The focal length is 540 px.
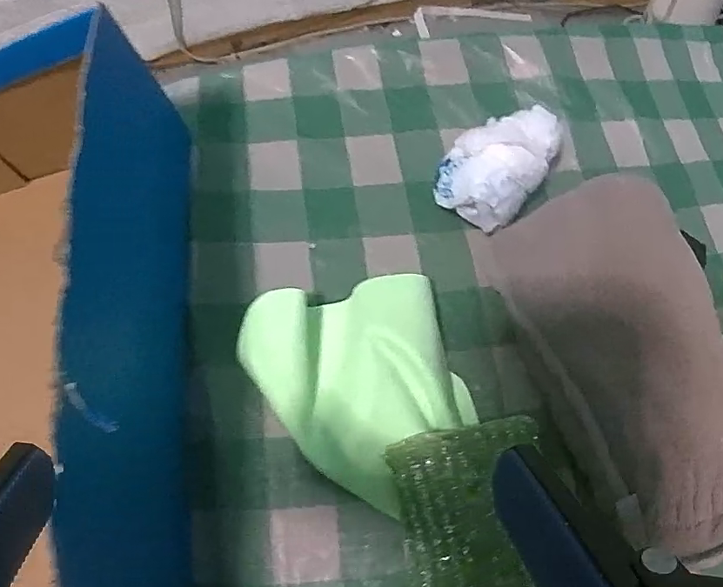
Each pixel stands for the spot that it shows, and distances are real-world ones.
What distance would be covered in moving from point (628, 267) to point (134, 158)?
9.18 inches

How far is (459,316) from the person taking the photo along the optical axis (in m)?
0.280

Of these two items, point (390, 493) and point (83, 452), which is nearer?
point (83, 452)

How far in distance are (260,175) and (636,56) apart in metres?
0.297

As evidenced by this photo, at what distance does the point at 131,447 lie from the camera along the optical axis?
0.575 ft

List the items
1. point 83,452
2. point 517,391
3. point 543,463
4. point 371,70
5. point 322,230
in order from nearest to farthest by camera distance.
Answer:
point 543,463 → point 83,452 → point 517,391 → point 322,230 → point 371,70

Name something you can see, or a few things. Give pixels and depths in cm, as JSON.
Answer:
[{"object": "blue cardboard box", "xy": [118, 331], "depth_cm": 18.0}, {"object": "grey-brown towel", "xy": [621, 331], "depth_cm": 22.4}, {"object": "light green cloth", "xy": [351, 350], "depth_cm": 24.9}, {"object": "green checked table", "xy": [362, 123], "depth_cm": 32.1}, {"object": "white crumpled cloth", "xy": [499, 168], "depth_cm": 26.6}]

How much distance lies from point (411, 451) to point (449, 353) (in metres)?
0.063

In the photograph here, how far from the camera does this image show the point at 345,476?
23.2 centimetres

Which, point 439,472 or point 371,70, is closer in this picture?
point 439,472

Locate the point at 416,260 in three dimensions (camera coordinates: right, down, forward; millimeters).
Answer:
(30, -18, 291)

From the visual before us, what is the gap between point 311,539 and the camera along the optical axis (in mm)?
224

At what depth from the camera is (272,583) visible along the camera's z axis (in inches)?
8.39

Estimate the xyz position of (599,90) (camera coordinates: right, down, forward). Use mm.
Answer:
(173, -141, 334)

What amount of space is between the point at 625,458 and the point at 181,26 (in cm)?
89.3

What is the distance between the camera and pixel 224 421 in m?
0.241

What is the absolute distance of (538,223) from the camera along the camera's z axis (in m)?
0.276

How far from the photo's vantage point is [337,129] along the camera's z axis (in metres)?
0.318
